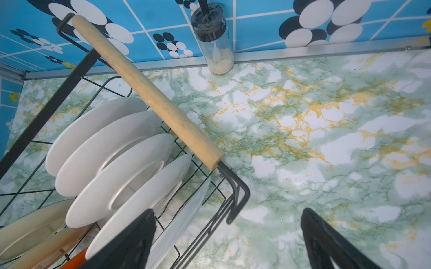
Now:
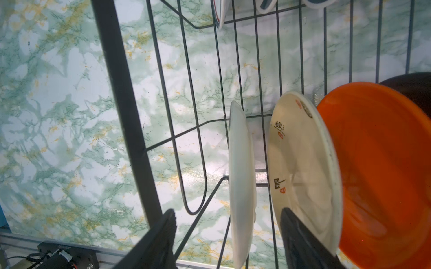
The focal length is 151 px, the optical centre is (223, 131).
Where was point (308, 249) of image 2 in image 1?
on the gripper
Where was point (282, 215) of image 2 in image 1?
on the gripper
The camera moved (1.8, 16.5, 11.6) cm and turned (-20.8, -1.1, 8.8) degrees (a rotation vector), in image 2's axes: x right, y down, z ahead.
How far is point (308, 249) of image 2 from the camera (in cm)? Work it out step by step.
Same point in image 1: it moves with the camera, so can't triangulate
Depth by eye ≈ 6.1 cm
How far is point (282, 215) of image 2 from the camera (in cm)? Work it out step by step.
Same point in image 1: it moves with the camera, so can't triangulate
Depth by eye ≈ 8.3 cm
